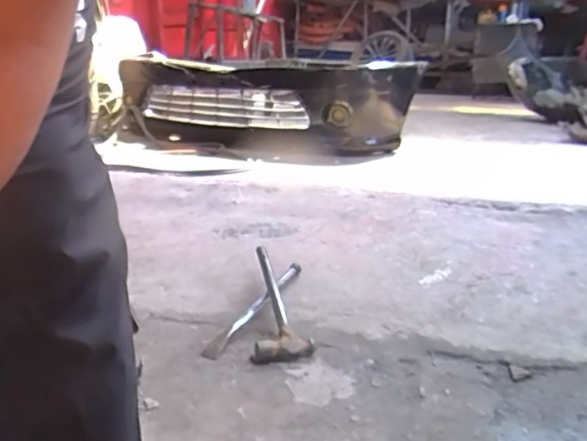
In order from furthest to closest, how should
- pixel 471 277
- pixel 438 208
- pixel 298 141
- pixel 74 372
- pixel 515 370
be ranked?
1. pixel 298 141
2. pixel 438 208
3. pixel 471 277
4. pixel 515 370
5. pixel 74 372

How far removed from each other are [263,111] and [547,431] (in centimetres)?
176.3

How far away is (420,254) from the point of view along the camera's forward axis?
1433 millimetres

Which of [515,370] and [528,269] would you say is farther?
[528,269]

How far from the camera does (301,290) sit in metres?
1.331

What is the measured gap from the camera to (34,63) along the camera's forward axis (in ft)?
0.888

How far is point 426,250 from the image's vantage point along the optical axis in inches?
57.34

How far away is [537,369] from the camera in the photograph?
1069 millimetres

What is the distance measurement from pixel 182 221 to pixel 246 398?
2.505 ft

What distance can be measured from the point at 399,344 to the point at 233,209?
702 mm

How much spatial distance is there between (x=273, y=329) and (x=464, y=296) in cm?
44.1

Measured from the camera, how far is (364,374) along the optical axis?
1.066 m

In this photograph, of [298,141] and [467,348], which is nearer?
[467,348]

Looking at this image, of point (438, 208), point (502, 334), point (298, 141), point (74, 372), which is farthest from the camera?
point (298, 141)

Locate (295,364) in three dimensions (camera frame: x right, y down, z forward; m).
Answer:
(0.004, 0.278, 1.077)

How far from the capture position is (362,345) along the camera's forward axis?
3.784 ft

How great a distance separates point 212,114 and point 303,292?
53.88 inches

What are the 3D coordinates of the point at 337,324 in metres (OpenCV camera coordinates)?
(0.097, 0.228, 1.224)

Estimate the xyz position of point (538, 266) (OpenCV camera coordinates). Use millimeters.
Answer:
(597, 112, 1363)

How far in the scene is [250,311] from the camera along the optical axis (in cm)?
123.9

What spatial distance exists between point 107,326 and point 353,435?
595 millimetres

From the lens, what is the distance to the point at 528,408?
3.202ft

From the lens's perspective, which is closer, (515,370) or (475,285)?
(515,370)
